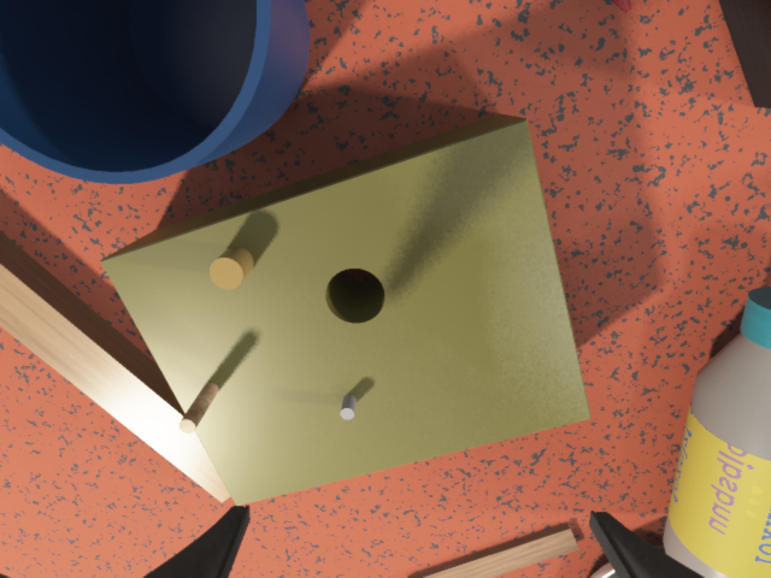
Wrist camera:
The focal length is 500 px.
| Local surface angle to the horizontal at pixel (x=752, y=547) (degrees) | 30 |
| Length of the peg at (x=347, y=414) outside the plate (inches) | 0.3 |
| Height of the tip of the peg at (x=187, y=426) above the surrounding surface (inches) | 0.8 |
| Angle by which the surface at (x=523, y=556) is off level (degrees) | 0 |
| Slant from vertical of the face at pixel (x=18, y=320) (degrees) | 90 |
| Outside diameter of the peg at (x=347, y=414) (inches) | 0.2 |
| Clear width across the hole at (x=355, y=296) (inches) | 0.7 |
